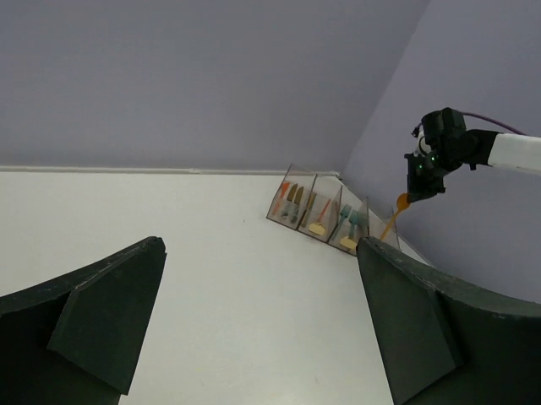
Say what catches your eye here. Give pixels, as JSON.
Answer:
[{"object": "spoon", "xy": [396, 214]}, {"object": "containers", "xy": [325, 214]}]

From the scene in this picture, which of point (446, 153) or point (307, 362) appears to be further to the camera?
point (446, 153)

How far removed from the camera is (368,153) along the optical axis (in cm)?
109.4

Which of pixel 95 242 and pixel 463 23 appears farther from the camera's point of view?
pixel 463 23

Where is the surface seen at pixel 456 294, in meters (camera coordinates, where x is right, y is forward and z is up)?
(0.045, 0.080, -0.021)

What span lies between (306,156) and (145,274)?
970mm

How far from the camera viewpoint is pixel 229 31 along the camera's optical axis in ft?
2.305

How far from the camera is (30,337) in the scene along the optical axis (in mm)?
69

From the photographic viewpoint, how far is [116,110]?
700mm

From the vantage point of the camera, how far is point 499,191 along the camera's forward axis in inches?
30.69

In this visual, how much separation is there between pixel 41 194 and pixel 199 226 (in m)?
0.296

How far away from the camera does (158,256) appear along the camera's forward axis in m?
0.144

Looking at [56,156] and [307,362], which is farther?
[56,156]

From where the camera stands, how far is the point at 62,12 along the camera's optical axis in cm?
55.5

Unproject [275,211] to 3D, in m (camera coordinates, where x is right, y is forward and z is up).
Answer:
(0.007, 0.774, -0.009)

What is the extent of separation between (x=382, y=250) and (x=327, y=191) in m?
0.893

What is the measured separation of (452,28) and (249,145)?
611 millimetres

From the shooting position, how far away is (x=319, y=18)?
0.779 m
